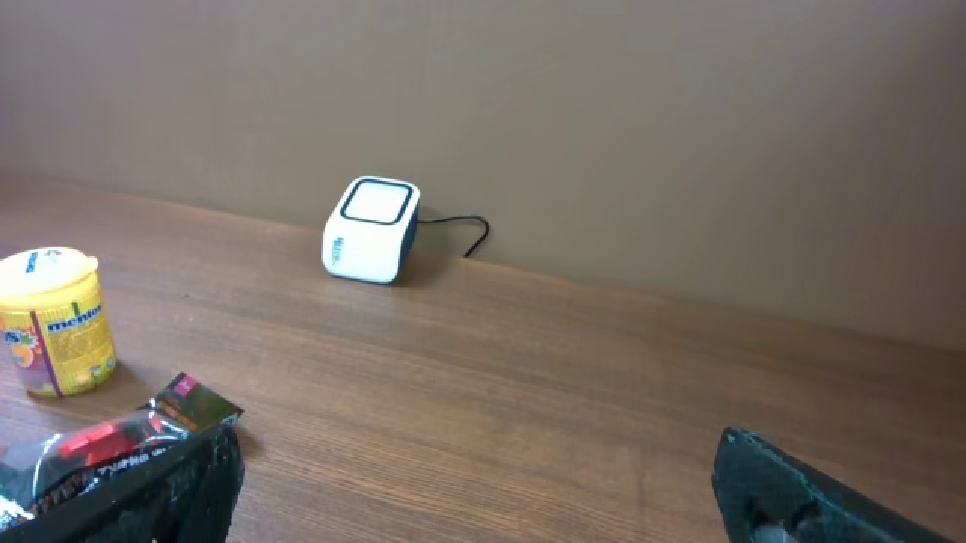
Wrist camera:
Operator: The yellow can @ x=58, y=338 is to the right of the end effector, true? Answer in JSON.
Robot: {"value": false}
